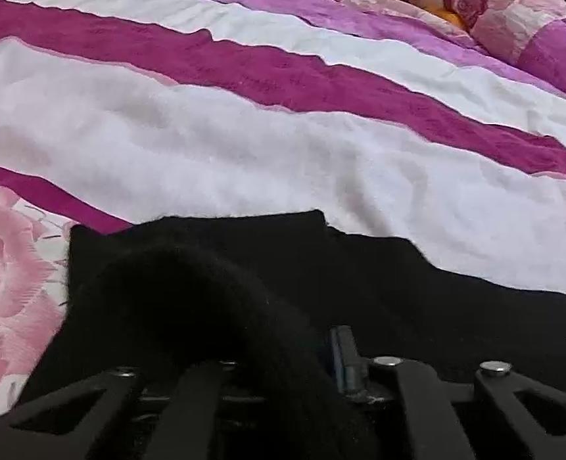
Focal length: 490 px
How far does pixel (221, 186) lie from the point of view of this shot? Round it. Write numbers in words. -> Twenty-seven centimetres
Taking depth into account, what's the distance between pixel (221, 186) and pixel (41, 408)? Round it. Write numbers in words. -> Twenty centimetres
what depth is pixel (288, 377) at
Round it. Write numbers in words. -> Ten centimetres
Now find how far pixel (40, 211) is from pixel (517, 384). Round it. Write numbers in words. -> Twenty-one centimetres
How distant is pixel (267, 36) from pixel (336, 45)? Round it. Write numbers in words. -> Nine centimetres
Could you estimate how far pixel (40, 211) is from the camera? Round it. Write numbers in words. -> Twenty-one centimetres
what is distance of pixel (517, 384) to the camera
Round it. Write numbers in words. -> Nine centimetres
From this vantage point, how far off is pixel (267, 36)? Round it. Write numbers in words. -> Fifty-nine centimetres
